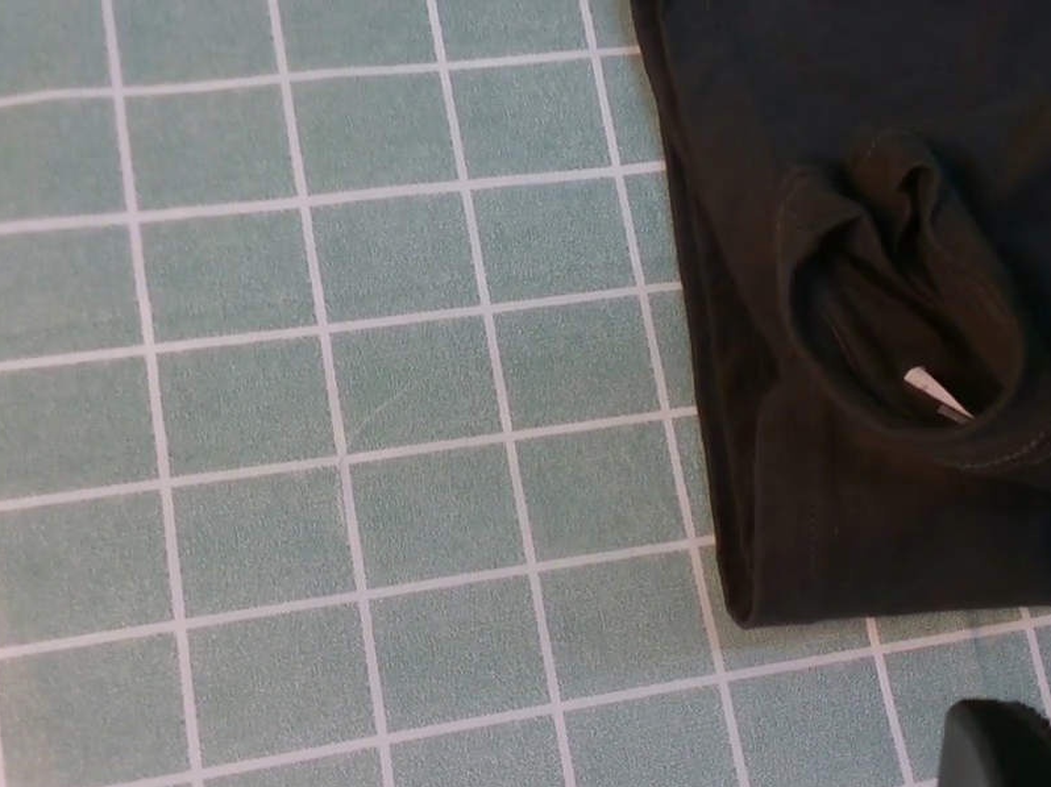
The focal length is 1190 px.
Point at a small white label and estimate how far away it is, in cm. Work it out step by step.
Location: (935, 394)
Edges: (909, 370), (964, 423)
Apparent span = √((964 - 909)² + (423 - 370)²) = 76 px
Actual span ≈ 2.2 cm
Distance = focal length × actual span / apparent span = 1190 × 2.2 / 76 = 34.4 cm
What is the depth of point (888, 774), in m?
0.340
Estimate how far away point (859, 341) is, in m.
0.357
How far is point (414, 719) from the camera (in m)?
0.325
